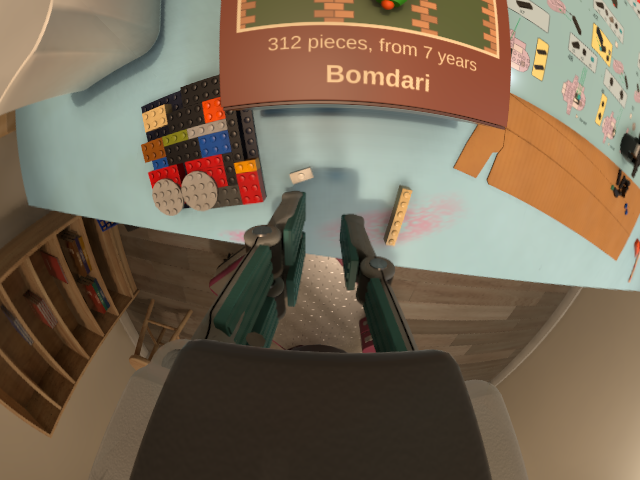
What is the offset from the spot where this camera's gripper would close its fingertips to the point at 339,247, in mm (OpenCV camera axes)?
(15, 6, 69)

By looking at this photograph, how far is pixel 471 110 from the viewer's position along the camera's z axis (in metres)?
0.085

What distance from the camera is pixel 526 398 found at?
1331 millimetres

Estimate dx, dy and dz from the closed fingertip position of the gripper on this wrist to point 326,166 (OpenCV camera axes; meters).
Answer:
(0.003, -0.053, 0.035)

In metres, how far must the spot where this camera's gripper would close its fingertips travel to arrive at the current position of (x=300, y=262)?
0.017

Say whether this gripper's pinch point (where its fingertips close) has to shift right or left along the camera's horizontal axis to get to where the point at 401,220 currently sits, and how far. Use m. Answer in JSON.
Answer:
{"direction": "right", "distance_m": 0.061}

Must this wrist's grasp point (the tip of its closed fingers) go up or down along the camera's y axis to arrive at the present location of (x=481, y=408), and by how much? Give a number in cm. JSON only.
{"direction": "down", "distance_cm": 3.1}

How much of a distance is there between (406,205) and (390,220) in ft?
0.065

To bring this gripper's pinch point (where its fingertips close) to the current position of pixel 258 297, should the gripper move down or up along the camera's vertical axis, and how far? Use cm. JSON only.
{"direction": "down", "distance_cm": 1.8}

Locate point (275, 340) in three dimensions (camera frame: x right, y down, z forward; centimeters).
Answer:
(-20.9, 47.1, 105.5)

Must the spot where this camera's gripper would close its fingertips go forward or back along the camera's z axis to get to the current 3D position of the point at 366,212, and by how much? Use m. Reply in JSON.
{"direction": "forward", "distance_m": 0.052}

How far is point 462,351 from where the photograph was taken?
1520mm

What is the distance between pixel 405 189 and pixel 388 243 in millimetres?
46

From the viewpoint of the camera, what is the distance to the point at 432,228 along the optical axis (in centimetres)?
19.0

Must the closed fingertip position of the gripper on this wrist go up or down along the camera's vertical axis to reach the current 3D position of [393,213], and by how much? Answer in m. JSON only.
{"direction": "up", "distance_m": 0.021}

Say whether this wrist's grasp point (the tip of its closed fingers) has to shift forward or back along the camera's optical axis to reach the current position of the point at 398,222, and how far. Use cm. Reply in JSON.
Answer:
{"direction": "forward", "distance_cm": 4.3}

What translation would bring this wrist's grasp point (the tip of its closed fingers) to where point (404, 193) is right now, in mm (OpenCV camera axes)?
(59, -34, 32)

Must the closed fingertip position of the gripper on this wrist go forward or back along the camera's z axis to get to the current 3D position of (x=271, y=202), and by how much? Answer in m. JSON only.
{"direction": "forward", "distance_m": 0.050}

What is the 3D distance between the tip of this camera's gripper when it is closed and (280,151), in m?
0.076
